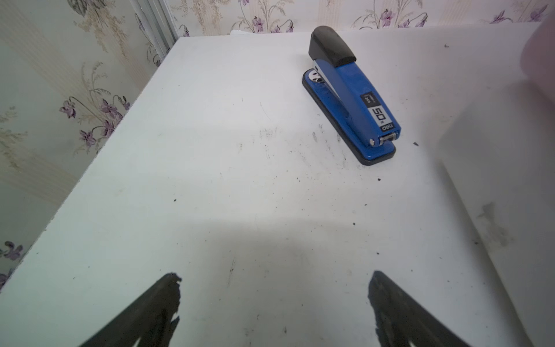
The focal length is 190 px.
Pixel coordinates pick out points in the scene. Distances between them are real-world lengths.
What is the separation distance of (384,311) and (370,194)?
0.337 feet

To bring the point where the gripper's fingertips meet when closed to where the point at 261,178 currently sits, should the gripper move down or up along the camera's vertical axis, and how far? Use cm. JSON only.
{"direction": "up", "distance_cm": 4.4}

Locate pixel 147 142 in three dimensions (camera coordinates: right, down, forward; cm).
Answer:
(-15.1, -3.2, 23.2)

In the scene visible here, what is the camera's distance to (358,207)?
166 millimetres

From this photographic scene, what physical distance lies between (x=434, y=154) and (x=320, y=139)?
109 millimetres

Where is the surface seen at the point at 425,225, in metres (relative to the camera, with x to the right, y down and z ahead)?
(0.119, 0.040, 0.153)

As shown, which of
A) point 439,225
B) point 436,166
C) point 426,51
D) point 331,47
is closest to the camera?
point 439,225

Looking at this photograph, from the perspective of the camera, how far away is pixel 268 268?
0.482 feet

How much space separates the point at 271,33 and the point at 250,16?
0.055 meters

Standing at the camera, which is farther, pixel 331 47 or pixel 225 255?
pixel 331 47

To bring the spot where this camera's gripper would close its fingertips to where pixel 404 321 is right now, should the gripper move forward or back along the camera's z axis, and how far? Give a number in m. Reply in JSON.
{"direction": "back", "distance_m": 0.025}

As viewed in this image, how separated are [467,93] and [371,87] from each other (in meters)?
0.146

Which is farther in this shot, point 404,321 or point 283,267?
point 283,267

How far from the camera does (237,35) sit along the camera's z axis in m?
0.360

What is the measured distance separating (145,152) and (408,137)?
28.8 cm

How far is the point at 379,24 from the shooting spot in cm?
35.7

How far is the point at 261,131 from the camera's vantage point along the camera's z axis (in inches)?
8.81

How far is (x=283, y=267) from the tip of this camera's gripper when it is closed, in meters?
0.054

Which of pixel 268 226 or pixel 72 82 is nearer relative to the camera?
pixel 268 226

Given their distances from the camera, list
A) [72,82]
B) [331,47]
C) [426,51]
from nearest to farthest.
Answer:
1. [331,47]
2. [72,82]
3. [426,51]

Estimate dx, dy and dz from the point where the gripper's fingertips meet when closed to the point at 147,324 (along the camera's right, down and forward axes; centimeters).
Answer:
(-4.8, 0.4, -2.2)

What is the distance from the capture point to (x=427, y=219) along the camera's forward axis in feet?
0.510

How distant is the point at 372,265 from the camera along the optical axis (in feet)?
0.465

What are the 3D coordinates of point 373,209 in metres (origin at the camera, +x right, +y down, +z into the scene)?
(0.084, 0.030, 0.164)

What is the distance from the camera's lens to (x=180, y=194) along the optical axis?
189 millimetres

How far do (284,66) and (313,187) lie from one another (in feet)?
0.647

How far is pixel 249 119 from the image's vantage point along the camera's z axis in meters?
0.237
